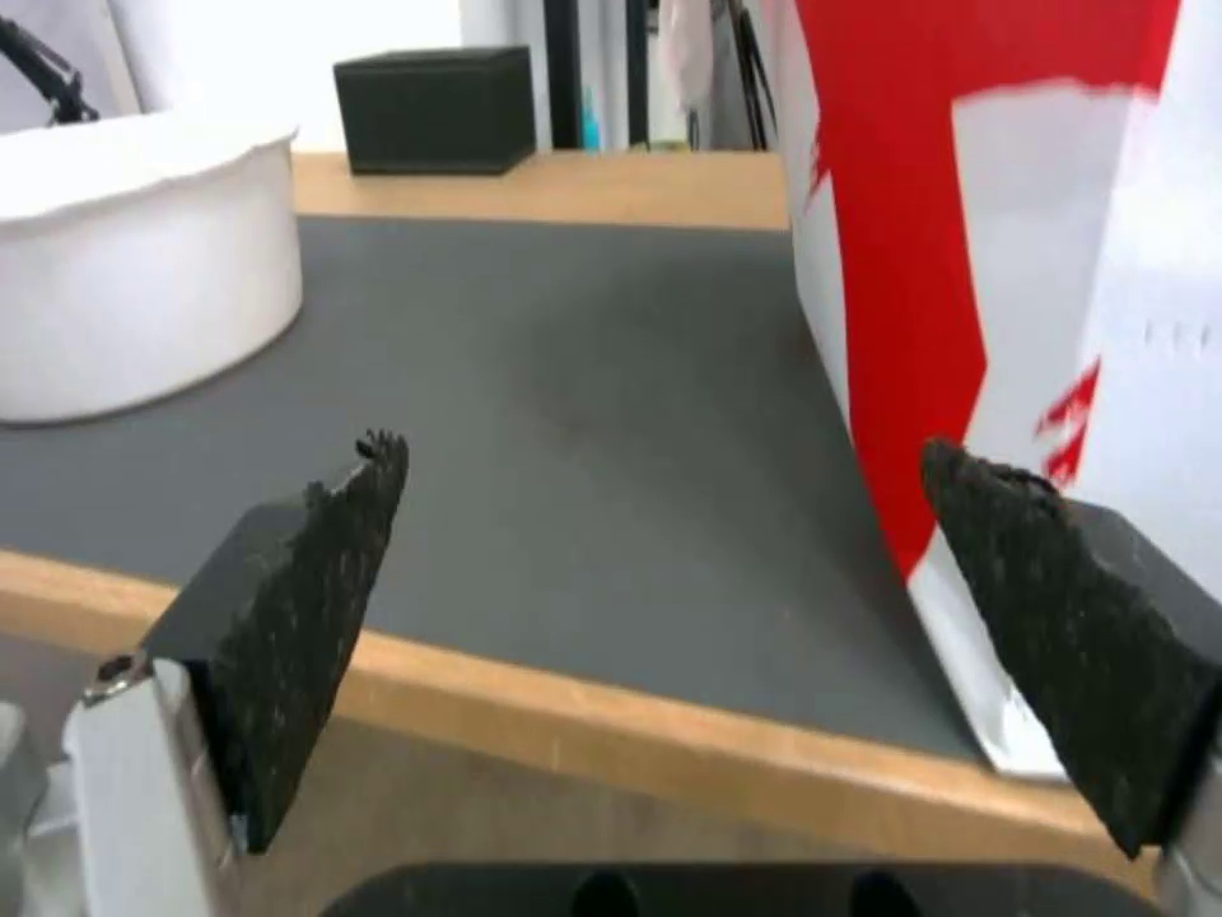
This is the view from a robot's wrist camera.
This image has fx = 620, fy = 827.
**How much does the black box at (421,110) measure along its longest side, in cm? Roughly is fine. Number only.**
23

